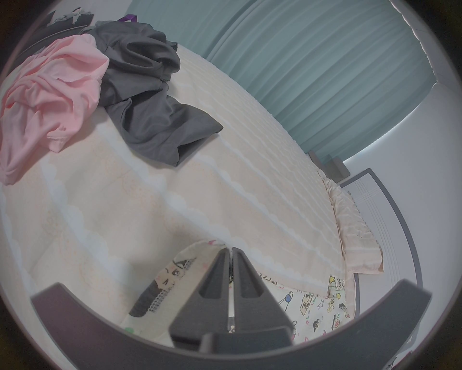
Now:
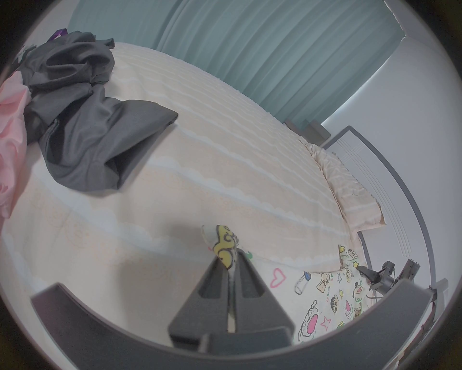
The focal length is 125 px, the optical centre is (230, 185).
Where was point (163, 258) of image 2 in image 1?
[192, 223]
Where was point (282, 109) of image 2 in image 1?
[309, 140]
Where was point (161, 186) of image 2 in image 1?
[201, 175]
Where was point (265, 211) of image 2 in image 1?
[271, 220]
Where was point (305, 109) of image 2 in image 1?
[331, 145]
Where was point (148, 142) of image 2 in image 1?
[198, 142]
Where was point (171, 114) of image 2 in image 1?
[219, 126]
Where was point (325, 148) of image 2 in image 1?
[342, 186]
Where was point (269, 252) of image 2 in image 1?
[266, 251]
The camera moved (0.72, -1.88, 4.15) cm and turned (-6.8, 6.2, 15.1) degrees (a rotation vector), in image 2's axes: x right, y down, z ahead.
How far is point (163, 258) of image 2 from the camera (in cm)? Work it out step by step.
Same point in image 1: (192, 223)
Lens distortion: too large to triangulate
Depth by eye ≈ 7.6 cm
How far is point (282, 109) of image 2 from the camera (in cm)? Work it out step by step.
Same point in image 1: (309, 140)
Lens distortion: too large to triangulate
Depth by eye ≈ 111.2 cm
